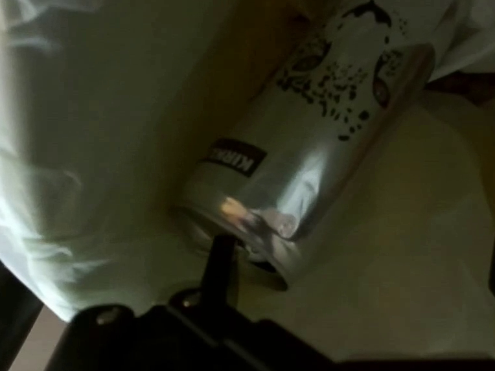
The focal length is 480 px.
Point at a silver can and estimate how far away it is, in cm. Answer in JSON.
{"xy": [267, 180], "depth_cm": 16.0}
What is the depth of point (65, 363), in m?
0.092
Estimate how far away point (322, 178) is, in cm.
16.7
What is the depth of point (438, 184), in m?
0.202
